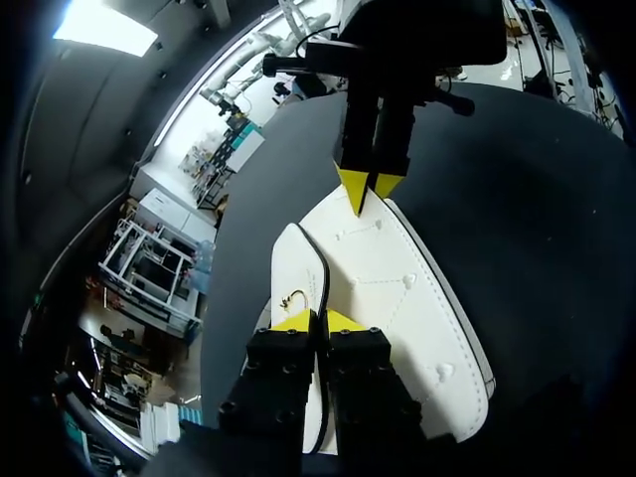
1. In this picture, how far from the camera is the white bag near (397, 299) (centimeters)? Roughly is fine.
It's roughly 10 centimeters from the lens.
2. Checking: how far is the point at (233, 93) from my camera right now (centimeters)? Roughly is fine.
About 179 centimeters from the camera.
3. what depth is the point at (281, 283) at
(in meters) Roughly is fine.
Its depth is about 0.18 meters.
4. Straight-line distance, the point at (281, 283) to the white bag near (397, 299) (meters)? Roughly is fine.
Roughly 0.10 meters.
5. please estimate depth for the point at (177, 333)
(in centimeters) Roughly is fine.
The camera is 246 centimeters from the point at (177, 333).
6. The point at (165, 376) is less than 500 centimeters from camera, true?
Yes.
